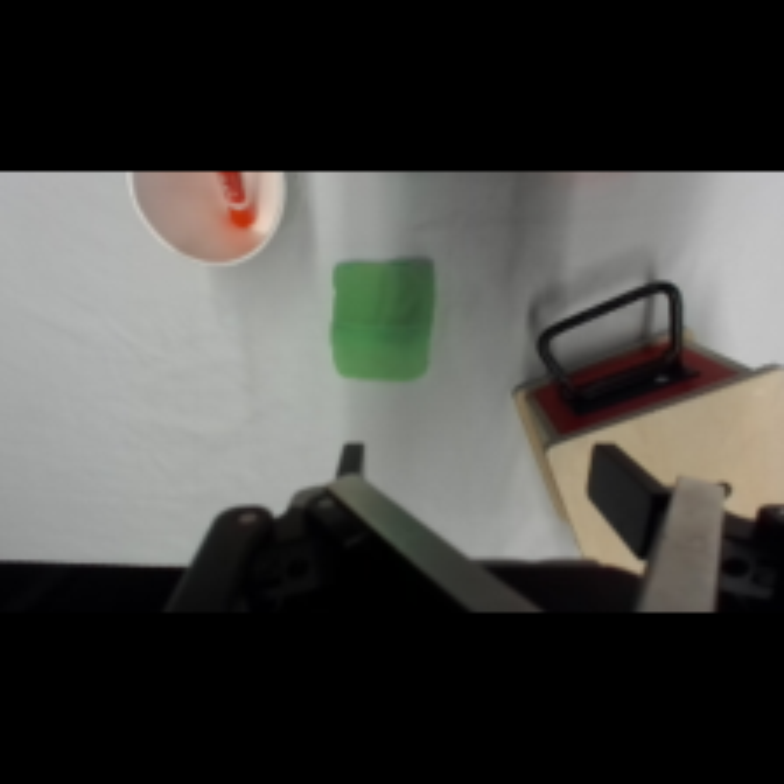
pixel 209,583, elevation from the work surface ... 11.9 in
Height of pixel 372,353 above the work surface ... 1.7 in
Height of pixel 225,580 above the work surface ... 11.9 in
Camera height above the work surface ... 14.3 in
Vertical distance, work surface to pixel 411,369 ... 1.3 in
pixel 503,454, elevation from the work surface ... 0.0 in
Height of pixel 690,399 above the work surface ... 4.0 in
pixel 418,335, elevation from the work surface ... 1.7 in
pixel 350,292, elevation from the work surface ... 1.0 in
